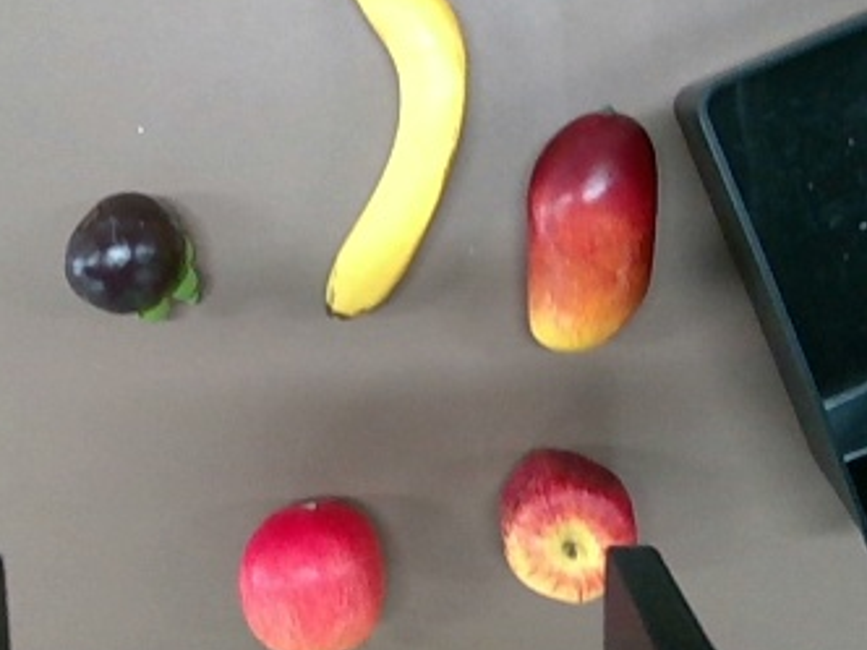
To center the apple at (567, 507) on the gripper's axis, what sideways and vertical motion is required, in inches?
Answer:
4.1 right / 4.8 down
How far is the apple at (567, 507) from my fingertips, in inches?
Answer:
14.2
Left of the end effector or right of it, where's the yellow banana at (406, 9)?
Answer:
right
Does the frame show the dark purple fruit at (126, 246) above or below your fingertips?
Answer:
Above.
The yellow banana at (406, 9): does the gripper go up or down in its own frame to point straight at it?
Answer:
up
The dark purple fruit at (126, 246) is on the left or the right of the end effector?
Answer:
left
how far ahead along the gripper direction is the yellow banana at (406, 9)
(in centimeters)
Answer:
34.3
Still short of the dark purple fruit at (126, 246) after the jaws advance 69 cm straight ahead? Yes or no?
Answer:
No.
